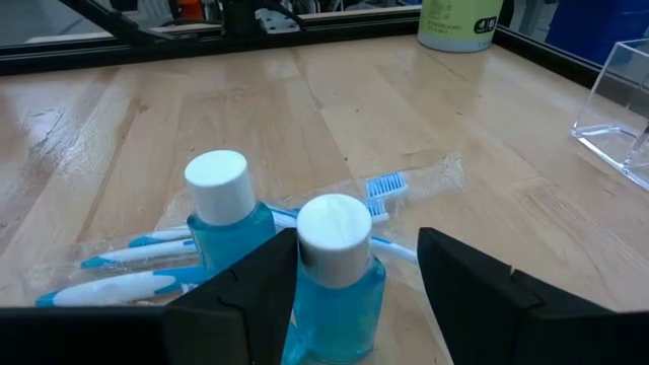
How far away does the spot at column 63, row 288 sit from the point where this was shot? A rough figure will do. Somewhere near 184 millimeters.
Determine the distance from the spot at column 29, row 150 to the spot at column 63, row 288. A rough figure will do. Approximately 183 millimeters.
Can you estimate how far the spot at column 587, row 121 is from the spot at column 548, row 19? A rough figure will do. roughly 3355 millimeters
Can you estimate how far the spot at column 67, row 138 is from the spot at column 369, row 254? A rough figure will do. 337 millimeters or so.
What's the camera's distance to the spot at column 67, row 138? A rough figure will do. 308 millimeters.
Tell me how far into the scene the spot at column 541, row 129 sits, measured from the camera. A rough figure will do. 304 millimeters from the camera.
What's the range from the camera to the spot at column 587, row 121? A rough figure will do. That's 308 millimeters.
